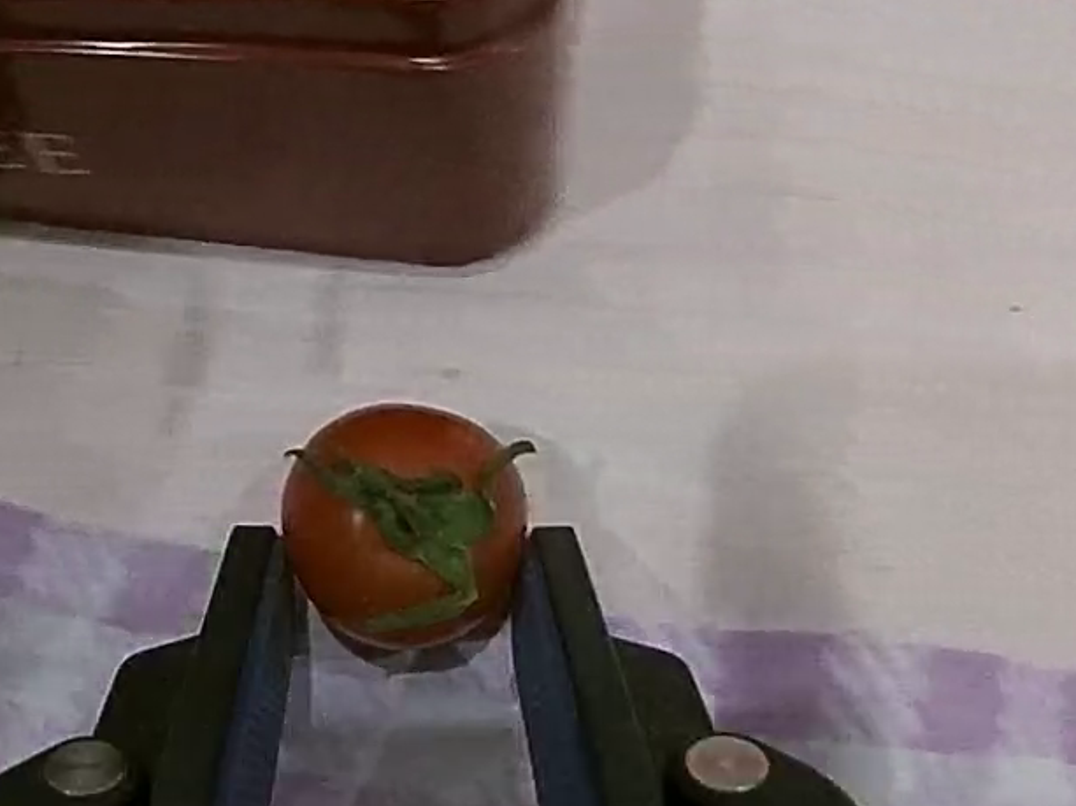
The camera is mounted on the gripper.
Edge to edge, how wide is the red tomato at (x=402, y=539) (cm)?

approx. 2.6 centimeters

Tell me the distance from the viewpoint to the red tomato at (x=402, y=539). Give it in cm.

approx. 10.7 centimeters

